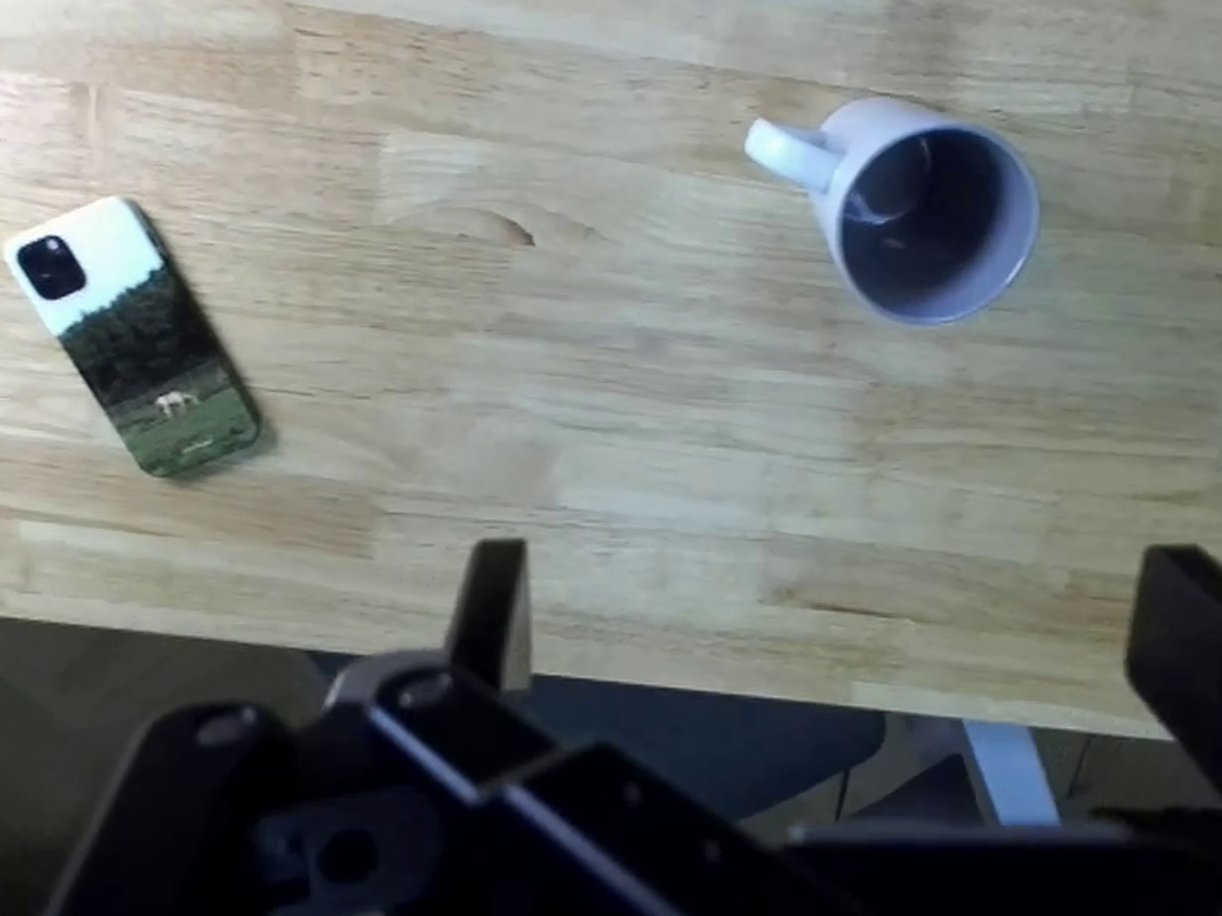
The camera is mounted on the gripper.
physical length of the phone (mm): 153
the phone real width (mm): 77
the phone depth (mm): 604
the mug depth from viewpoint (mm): 496
